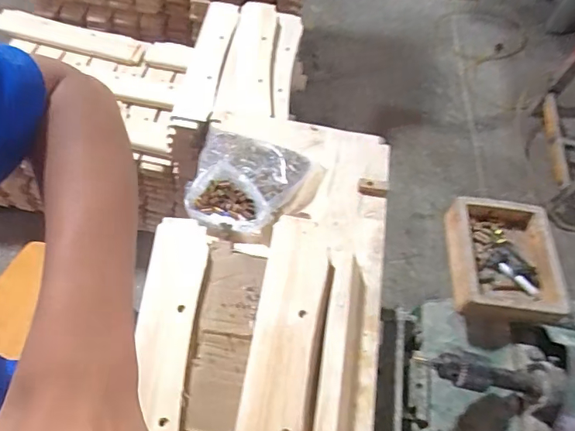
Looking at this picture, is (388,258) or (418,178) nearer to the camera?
(388,258)

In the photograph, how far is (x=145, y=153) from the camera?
1.204 m

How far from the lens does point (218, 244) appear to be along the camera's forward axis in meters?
0.759

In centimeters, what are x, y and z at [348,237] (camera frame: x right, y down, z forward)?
(10.3, 3.9, 80.9)

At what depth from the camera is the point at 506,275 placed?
77.8 centimetres

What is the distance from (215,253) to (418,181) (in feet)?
4.731

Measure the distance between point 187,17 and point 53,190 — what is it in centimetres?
156.0

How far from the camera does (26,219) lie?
150.8 centimetres

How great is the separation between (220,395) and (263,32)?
3.098 ft

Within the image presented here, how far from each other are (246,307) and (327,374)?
0.533ft

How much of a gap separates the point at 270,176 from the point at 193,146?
1.194ft

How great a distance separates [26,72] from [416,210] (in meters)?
1.883

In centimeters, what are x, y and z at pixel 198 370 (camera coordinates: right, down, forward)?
(-12.6, 22.0, 63.5)

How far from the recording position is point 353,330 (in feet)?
2.254

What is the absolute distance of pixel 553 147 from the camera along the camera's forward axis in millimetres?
2043

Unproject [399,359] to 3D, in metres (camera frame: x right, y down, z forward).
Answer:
(0.182, 0.237, 0.766)

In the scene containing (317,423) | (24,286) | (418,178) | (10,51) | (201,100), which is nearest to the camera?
(10,51)

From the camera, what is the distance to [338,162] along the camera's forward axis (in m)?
0.914

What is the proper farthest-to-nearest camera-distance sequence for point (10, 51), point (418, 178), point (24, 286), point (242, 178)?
point (418, 178) → point (24, 286) → point (242, 178) → point (10, 51)

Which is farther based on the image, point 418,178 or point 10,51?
point 418,178

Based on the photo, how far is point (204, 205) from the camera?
0.793 metres

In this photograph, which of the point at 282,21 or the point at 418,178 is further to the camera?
the point at 418,178

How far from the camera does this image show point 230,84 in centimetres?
119.0
